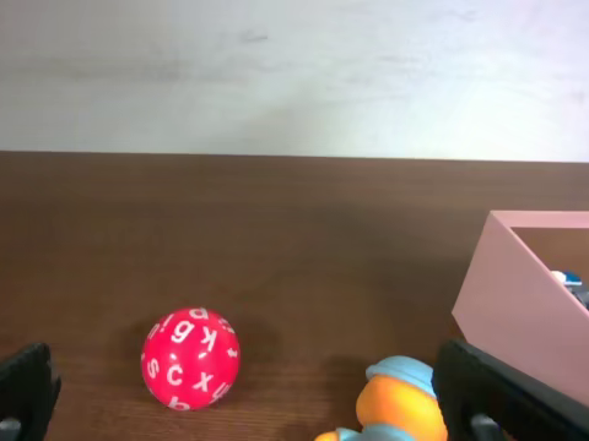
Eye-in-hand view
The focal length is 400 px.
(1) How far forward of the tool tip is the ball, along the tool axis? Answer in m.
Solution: 0.103
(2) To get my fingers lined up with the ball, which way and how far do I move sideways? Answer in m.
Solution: left 0.032
